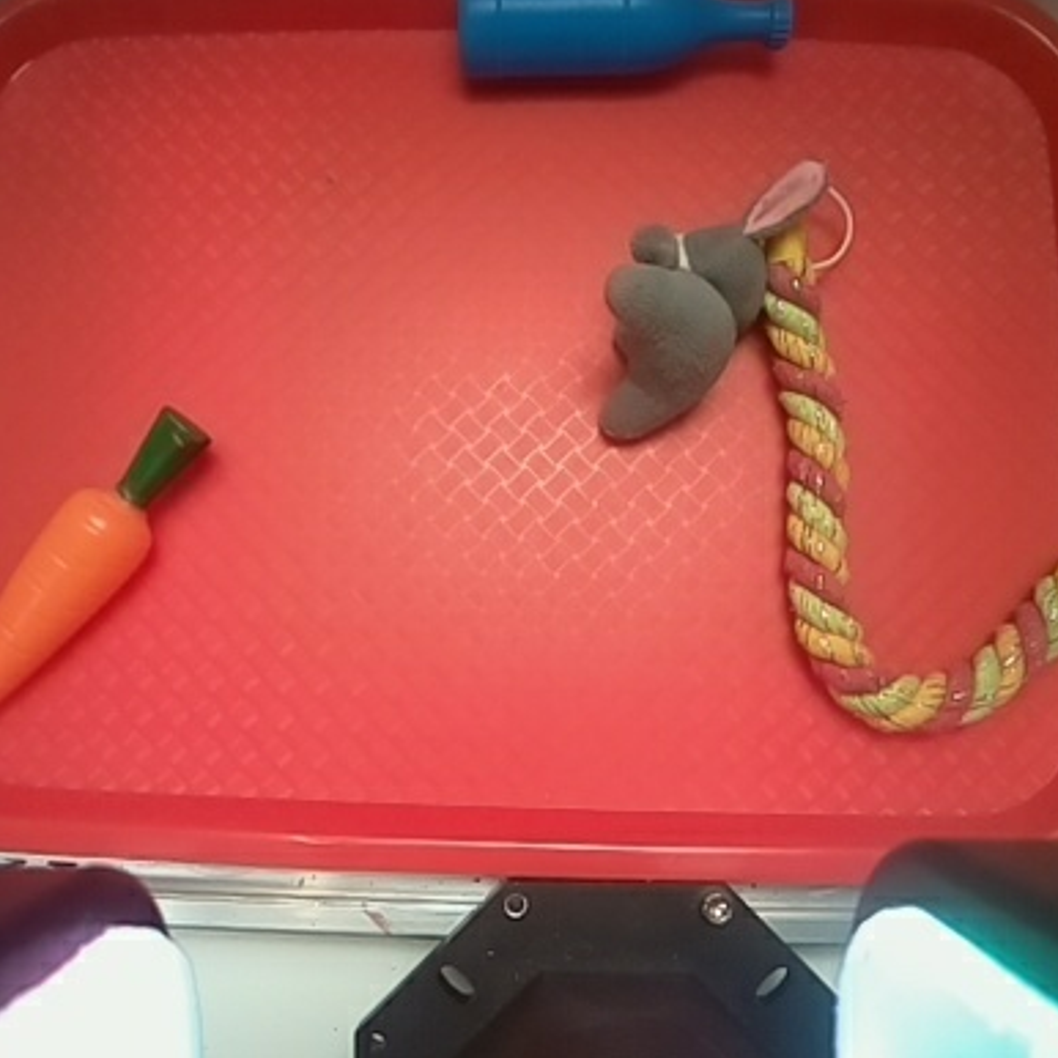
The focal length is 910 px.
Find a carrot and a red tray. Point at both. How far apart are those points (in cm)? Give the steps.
Carrot: at (61, 590), depth ≈ 31.7 cm
Red tray: at (470, 785), depth ≈ 32.8 cm
Difference in the image plane ≈ 16.1 cm
Depth difference = 32.8 - 31.7 = 1.1 cm
Distance = sqrt(difference in the image plane^2 + depth difference^2) = sqrt(16.1^2 + 1.1^2) = 16.1 cm
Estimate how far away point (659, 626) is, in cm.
33.3
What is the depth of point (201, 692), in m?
0.33
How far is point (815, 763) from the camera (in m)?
0.33
